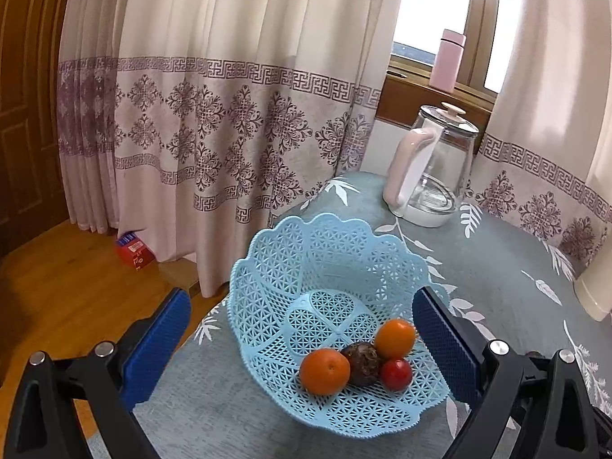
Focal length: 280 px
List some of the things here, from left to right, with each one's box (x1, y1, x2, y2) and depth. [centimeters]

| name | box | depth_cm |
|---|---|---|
| red box | [116, 232, 155, 270] | 110.6 |
| cardboard box | [158, 258, 200, 298] | 109.9 |
| orange fruit | [299, 348, 351, 396] | 18.0 |
| dark brown round fruit | [340, 342, 382, 387] | 20.2 |
| orange fruit | [374, 319, 417, 360] | 21.5 |
| red fruit | [379, 359, 413, 392] | 19.2 |
| glass electric kettle | [383, 103, 478, 227] | 49.7 |
| pink bottle | [429, 29, 466, 94] | 51.3 |

